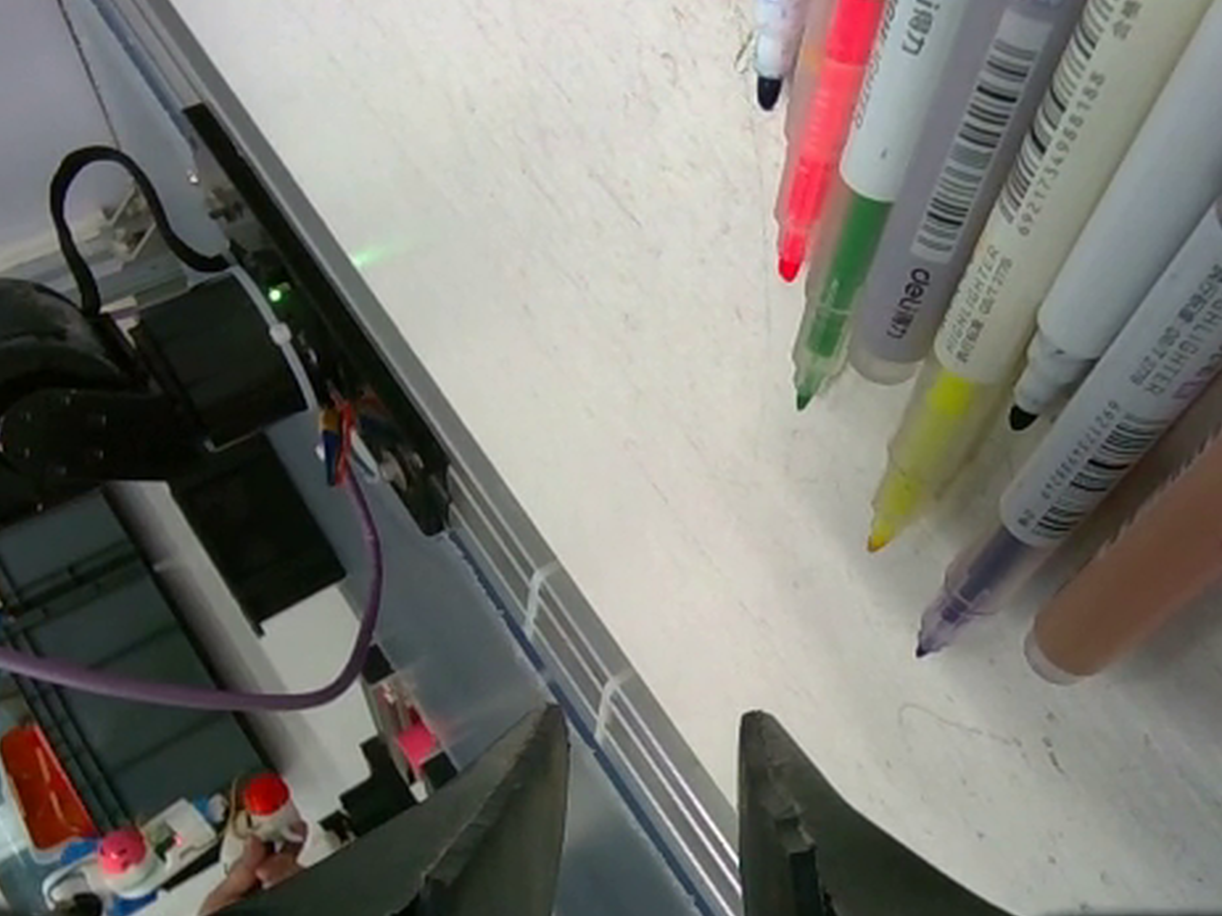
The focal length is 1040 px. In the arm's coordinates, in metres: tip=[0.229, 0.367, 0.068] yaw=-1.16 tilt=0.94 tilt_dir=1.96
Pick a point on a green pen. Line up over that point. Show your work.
Green pen: pixel (914, 43)
Spot straight below the gripper: (914, 572)
Error right in the picture ≈ -0.007 m
Error up in the picture ≈ 0.083 m
Picture right, in the arm's axes = (cos(yaw), sin(yaw)) = (cos(-1.16), sin(-1.16)) = (0.399, -0.917)
Picture up, in the arm's axes = (-sin(yaw), cos(yaw)) = (0.917, 0.399)
Move = error right * picture right + error up * picture up = -0.007 * (0.399, -0.917) + 0.083 * (0.917, 0.399) = (0.073, 0.040) m
Target = tip + move = (0.229, 0.367) + (0.073, 0.040) = (0.302, 0.407) m
Distance to move = sqrt(0.073^2 + 0.040^2) = 0.083 m
Already lined up (within 0.02 m)? 0.083 >= 0.02, so no
